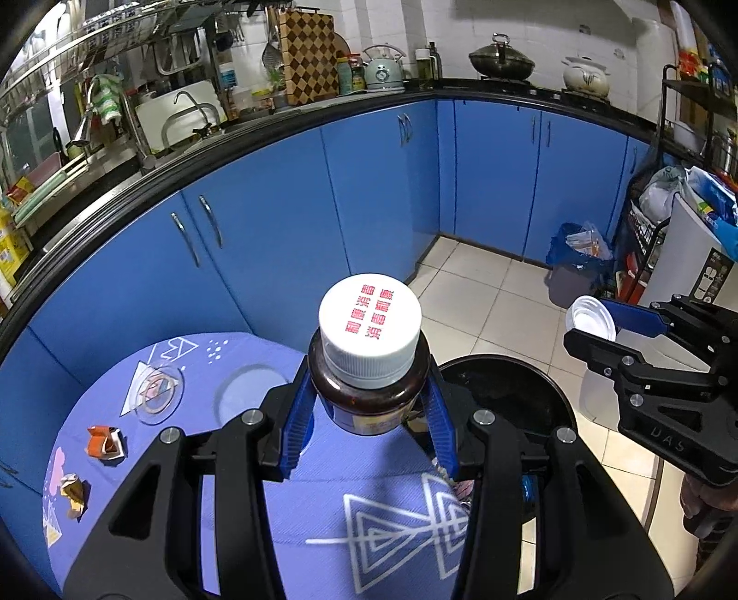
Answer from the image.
In terms of distance to the camera, between the spot at pixel <224, 274> and the spot at pixel <292, 365> the larger belongs to the spot at pixel <224, 274>.
The spot at pixel <205, 240> appears at a camera distance of 468 mm.
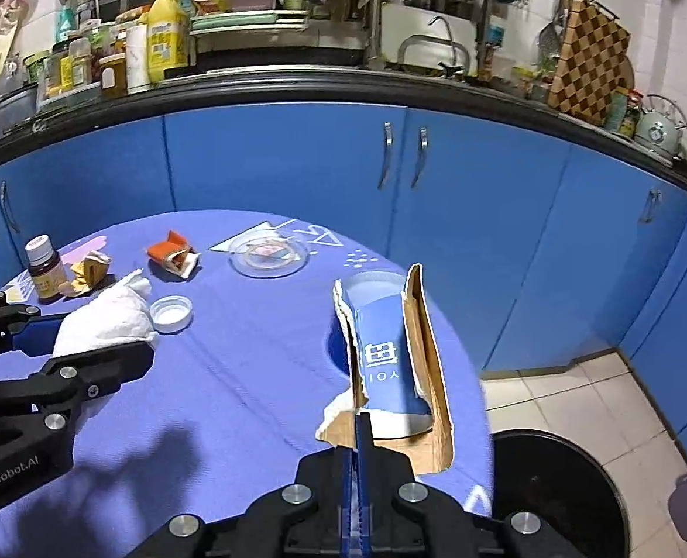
In terms of distance to the camera, between the spot at pixel <452, 122> and the spot at pixel <612, 280> the larger belongs to the spot at pixel <612, 280>.
The spot at pixel <47, 259> appears at a camera distance of 292 mm.
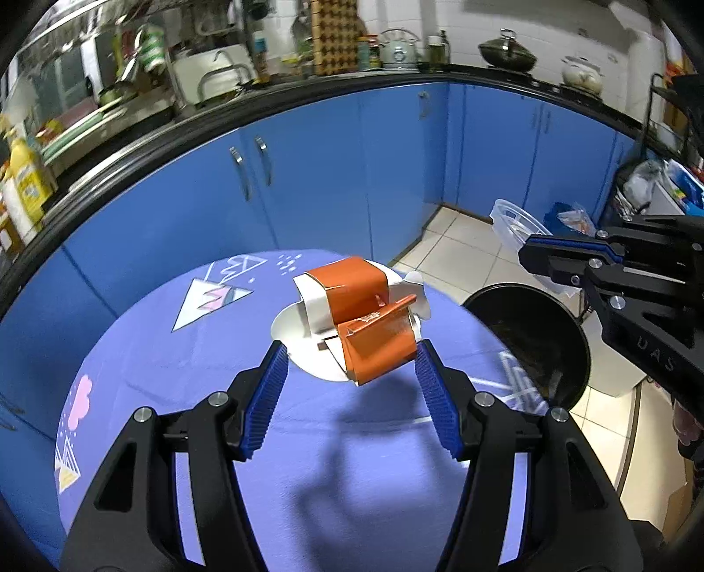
In terms of distance to the camera, between the spot at pixel <434, 69> and the spot at pixel <487, 318> the larger belongs to the spot at pixel <434, 69>.
The spot at pixel <431, 470> appears at a camera distance of 161 mm.
